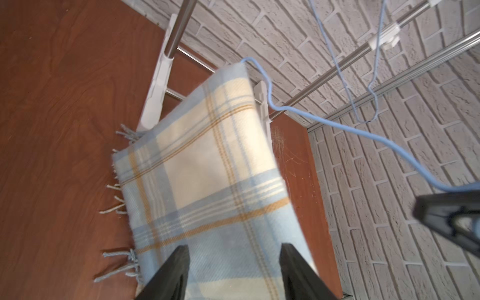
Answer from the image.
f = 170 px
How far must I push the gripper forward so the fingertips line up with the cream-and-blue plaid fringed scarf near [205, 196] (cm)? Write numbers in words. Answer: Ten centimetres.
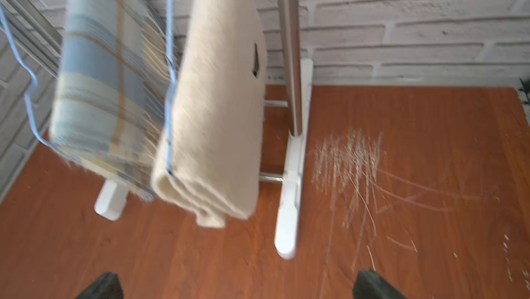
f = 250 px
How far must I push the gripper forward so the fingertips line up with the cream-and-blue plaid fringed scarf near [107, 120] (cm)? Write numbers in words. Answer: Twenty-five centimetres.
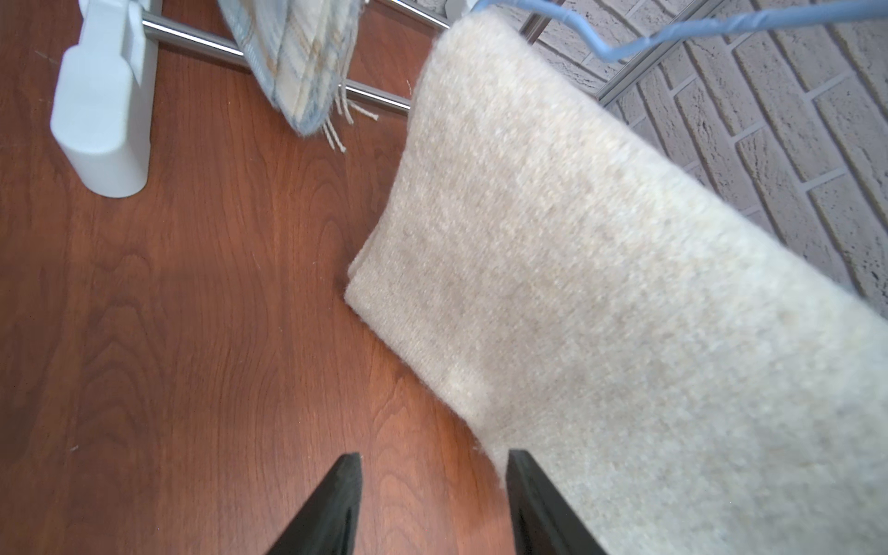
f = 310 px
How far must I push the gripper forward so the fingertips line up with the cream-and-blue plaid fringed scarf (cm)? Write numbers in words. Answer: Eighteen centimetres.
